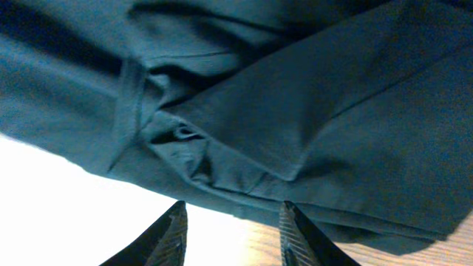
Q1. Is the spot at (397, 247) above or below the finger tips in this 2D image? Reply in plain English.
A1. In the 2D image, the spot at (397, 247) is below the finger tips.

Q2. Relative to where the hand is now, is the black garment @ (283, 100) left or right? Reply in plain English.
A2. Right, I think.

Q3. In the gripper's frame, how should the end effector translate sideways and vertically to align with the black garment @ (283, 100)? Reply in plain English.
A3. It's 1.0 inches to the right and 1.4 inches up in the gripper's frame.

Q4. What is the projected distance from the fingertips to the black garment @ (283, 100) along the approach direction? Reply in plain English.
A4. That'd be 1.8 inches.

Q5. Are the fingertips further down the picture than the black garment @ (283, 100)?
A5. Yes.

